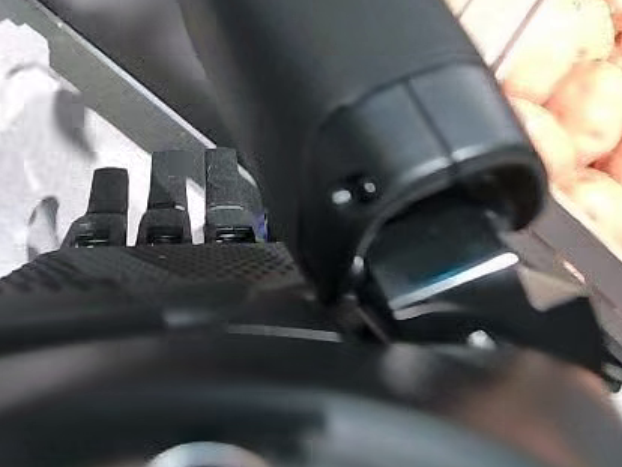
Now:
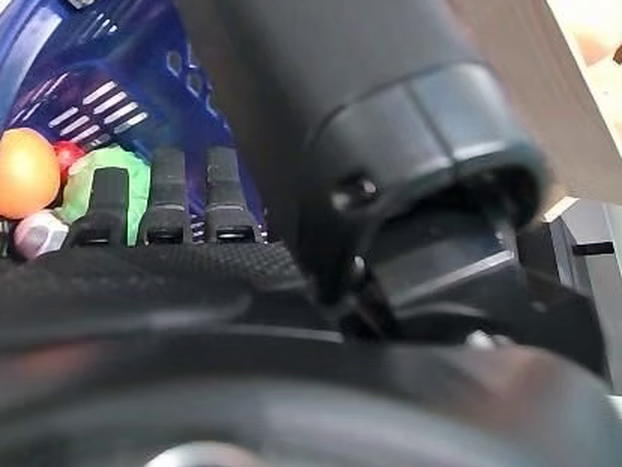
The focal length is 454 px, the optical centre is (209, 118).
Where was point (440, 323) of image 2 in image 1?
on the gripper
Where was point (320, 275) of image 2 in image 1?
on the gripper
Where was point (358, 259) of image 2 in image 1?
on the gripper
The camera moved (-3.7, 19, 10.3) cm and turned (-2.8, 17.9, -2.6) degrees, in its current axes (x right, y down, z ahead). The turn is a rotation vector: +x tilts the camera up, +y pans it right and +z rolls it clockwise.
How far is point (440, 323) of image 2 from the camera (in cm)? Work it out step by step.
In image 1: it moves with the camera, so can't triangulate
Depth by eye: about 5.6 cm
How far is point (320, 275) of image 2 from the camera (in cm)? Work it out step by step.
In image 1: it moves with the camera, so can't triangulate
Depth by eye: about 6.1 cm
